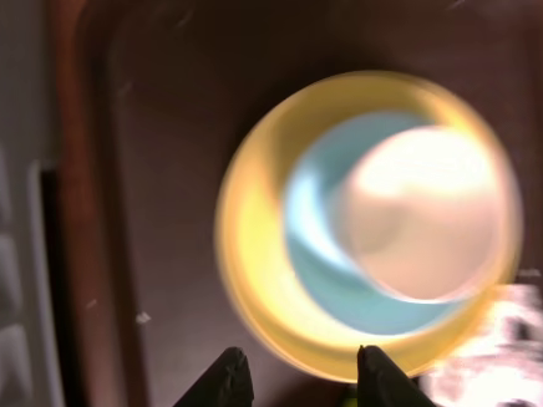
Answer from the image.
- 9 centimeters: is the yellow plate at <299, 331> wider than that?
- Yep.
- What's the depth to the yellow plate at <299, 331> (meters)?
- Approximately 0.244 meters.
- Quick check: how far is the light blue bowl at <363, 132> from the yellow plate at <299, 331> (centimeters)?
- Approximately 12.3 centimeters.
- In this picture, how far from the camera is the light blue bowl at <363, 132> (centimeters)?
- Approximately 23.2 centimeters.
